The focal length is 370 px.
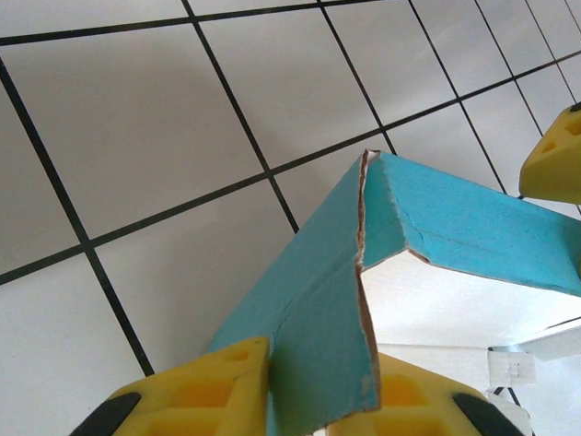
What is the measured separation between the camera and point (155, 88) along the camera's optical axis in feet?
0.626

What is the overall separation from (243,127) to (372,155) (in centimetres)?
13.8

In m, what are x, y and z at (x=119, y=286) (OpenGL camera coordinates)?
(-0.077, -0.031, -0.162)

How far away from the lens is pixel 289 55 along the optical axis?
0.237m

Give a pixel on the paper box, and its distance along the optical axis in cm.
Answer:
(439, 215), 8.5 cm

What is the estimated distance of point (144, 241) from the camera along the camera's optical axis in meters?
0.171

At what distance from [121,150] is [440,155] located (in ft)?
0.740

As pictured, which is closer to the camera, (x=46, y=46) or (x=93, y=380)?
(x=93, y=380)

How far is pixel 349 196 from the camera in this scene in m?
0.082

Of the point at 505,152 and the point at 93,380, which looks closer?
the point at 93,380

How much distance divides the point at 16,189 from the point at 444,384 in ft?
0.572

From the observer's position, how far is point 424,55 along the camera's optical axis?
30.2 cm

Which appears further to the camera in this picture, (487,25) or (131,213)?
(487,25)

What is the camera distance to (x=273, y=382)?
8.1 centimetres

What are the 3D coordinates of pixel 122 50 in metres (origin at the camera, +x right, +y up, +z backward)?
(-0.087, 0.087, -0.188)

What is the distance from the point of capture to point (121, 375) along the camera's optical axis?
15.4cm

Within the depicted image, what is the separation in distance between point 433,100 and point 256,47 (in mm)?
152

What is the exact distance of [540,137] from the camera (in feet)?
1.167
